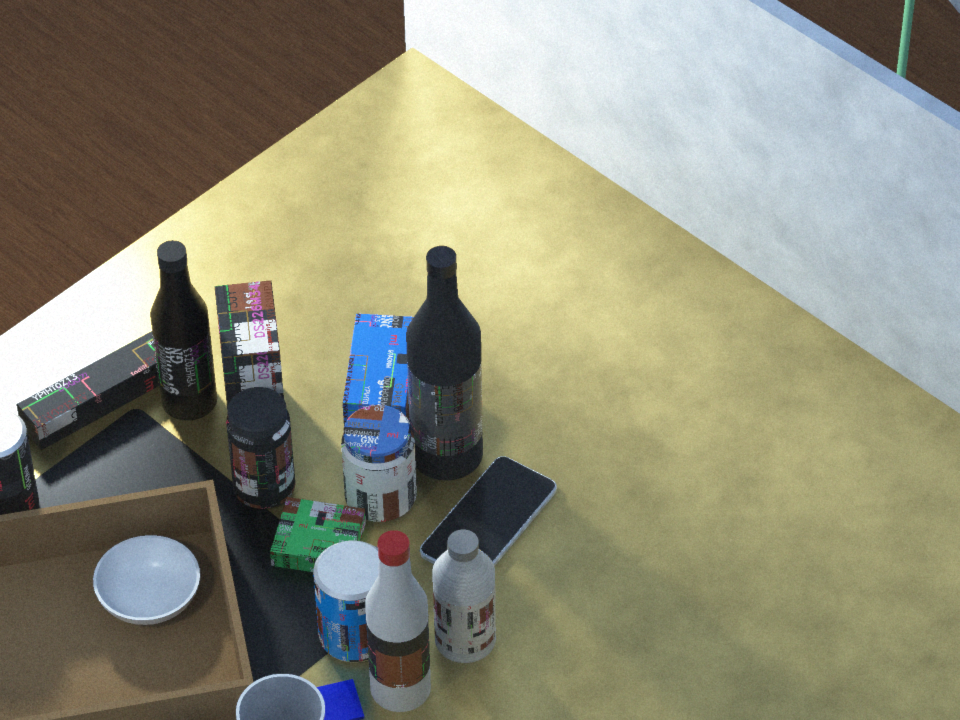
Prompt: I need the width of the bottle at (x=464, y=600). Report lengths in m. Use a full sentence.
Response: The real width of the bottle at (x=464, y=600) is roughly 0.06 meters.

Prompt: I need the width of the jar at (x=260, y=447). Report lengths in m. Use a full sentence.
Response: The real width of the jar at (x=260, y=447) is roughly 0.06 meters.

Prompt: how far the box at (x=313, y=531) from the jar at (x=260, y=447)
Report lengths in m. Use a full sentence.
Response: The segment joining the box at (x=313, y=531) and the jar at (x=260, y=447) has a length of 0.10 meters.

